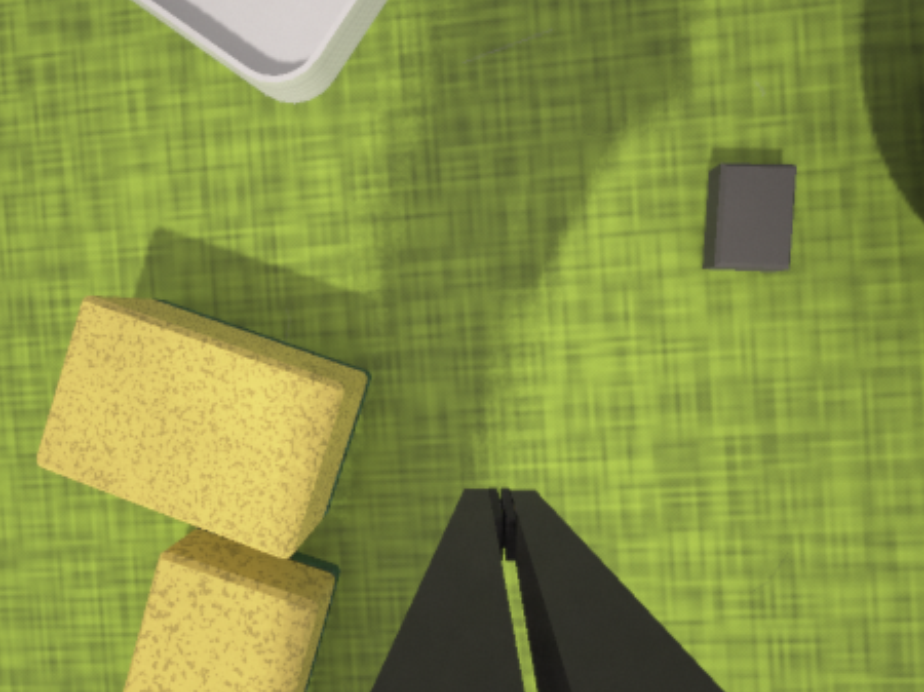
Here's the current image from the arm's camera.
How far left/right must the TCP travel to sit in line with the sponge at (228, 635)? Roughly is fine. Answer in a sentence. The off-center distance of the sponge at (228, 635) from the gripper centerline is 9 cm to the left.
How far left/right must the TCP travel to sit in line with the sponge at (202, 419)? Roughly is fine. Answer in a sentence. The off-center distance of the sponge at (202, 419) from the gripper centerline is 10 cm to the left.
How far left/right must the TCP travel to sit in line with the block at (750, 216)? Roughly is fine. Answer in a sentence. The off-center distance of the block at (750, 216) from the gripper centerline is 9 cm to the right.
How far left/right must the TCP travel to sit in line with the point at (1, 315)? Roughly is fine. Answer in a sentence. The off-center distance of the point at (1, 315) from the gripper centerline is 21 cm to the left.
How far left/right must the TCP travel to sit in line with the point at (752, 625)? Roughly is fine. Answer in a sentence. The off-center distance of the point at (752, 625) from the gripper centerline is 10 cm to the right.
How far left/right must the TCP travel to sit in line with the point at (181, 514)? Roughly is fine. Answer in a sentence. The off-center distance of the point at (181, 514) from the gripper centerline is 10 cm to the left.
